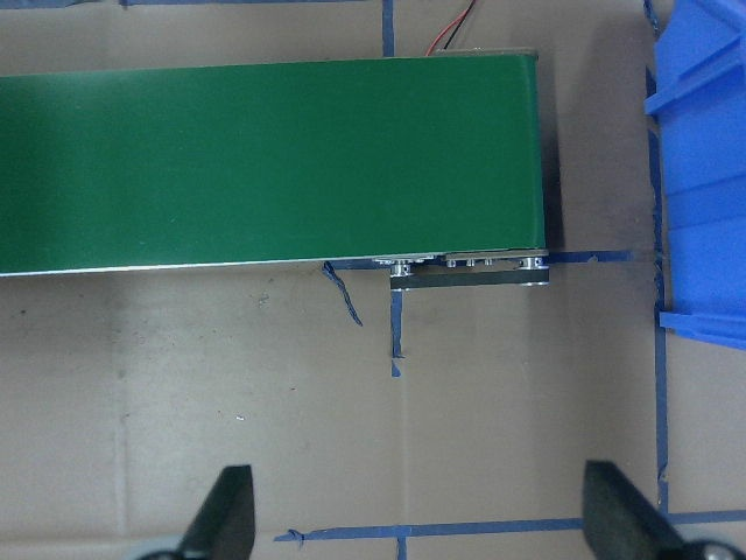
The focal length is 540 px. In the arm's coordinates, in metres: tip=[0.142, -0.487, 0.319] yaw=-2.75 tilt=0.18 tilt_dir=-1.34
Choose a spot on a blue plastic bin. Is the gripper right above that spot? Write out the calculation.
Blue plastic bin: at (697, 104)
Where the gripper would land: (381, 369)
Error right in the picture ≈ 0.248 m
Error up in the picture ≈ 0.206 m
Picture right, in the arm's axes = (cos(yaw), sin(yaw)) = (cos(-2.75), sin(-2.75)) = (-0.924, -0.382)
Picture up, in the arm's axes = (-sin(yaw), cos(yaw)) = (0.382, -0.924)
Move = error right × picture right + error up × picture up = 0.248 × (-0.924, -0.382) + 0.206 × (0.382, -0.924) = (-0.150, -0.285) m
Target = tip + move = (0.142, -0.487) + (-0.150, -0.285) = (-0.008, -0.772) m
Distance to move = √((-0.150)² + (-0.285)²) = 0.322 m
Lined up (within 0.02 m)? 0.322 ≥ 0.02, so no
